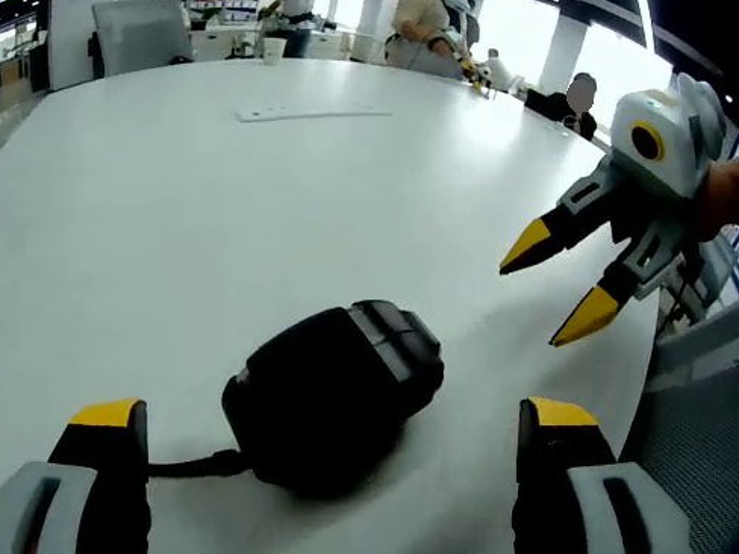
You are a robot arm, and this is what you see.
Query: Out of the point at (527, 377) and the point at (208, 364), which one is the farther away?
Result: The point at (527, 377).
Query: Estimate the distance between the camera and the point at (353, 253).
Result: Around 26.3 centimeters.
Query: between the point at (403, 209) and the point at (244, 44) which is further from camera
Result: The point at (244, 44).
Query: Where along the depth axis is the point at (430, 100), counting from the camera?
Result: Around 79.4 centimeters.
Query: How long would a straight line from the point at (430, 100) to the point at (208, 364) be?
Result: Around 87.6 centimeters.
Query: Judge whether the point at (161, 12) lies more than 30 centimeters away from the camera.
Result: Yes.
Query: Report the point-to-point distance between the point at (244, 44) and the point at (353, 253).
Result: Around 297.2 centimeters.
